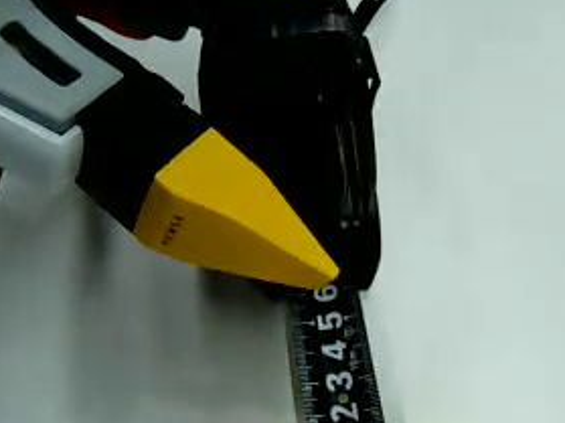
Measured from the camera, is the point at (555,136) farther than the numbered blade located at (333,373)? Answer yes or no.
yes
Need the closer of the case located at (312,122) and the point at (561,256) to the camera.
case located at (312,122)
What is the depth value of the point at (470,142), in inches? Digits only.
7
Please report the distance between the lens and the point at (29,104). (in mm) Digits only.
88
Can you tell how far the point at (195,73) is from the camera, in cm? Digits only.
25
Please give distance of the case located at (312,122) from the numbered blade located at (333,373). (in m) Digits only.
0.07
